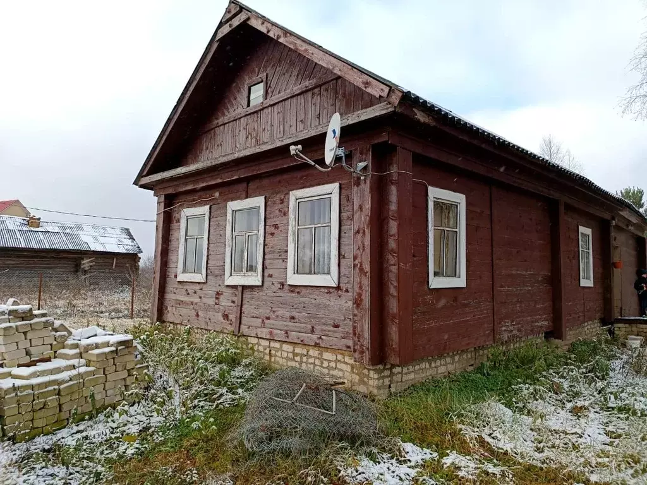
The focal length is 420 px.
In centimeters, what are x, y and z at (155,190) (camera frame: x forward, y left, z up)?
(1020, 410, 127)

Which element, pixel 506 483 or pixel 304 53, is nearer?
pixel 506 483

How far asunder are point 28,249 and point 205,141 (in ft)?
58.0

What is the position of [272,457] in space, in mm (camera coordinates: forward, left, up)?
(4129, 501, -2117)

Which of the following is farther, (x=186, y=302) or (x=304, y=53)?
(x=186, y=302)

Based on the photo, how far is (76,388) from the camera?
521 cm

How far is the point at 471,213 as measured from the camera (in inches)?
288

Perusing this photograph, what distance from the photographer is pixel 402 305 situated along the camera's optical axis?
557 cm

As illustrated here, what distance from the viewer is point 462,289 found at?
6996 mm

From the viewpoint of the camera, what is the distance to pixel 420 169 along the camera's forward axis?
20.9ft

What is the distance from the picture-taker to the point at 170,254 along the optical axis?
32.4ft

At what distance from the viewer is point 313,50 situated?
6.25m

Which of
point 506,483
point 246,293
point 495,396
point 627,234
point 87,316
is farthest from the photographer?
point 627,234

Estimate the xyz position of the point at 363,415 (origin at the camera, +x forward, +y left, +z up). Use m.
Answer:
(4.62, -0.44, -1.91)

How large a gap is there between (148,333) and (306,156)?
506 cm

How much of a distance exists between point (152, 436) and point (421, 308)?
387cm

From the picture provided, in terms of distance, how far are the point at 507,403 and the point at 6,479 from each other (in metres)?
5.78

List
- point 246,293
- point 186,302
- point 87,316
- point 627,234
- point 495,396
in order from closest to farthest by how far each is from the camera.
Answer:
point 495,396 → point 246,293 → point 186,302 → point 87,316 → point 627,234

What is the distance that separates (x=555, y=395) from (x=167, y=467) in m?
5.38

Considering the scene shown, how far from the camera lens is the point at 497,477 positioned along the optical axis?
3957 mm

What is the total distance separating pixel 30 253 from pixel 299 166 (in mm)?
21046

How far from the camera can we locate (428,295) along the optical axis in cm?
630
